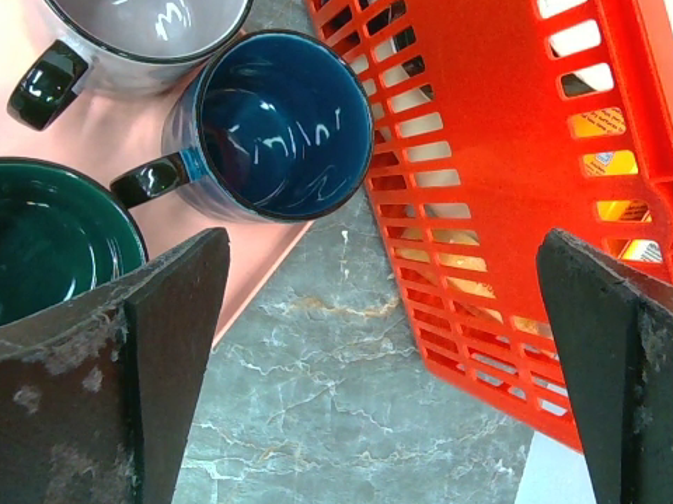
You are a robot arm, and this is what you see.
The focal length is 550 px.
(1) Which direction, as seen by the camera, would carry the navy mug @ <268, 136> toward the green mug @ <34, 234> rather than away from it: left or right?
Solution: left
(2) If the photo were rotated 180 degrees, which side of the green mug @ <34, 234> would the navy mug @ <268, 136> be on, right or left?
Solution: left
